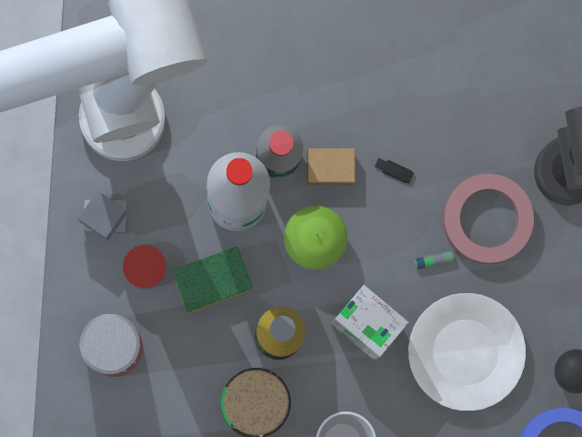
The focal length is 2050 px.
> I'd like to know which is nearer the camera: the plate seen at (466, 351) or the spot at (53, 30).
The plate seen at (466, 351)
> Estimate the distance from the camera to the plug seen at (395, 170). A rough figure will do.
9 feet
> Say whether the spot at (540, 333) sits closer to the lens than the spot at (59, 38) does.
Nope
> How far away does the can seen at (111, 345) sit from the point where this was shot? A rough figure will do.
8 feet
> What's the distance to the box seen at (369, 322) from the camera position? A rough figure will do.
8 feet
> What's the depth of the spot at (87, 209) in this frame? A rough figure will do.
8 feet
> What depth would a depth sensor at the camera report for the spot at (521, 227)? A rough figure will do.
9 feet
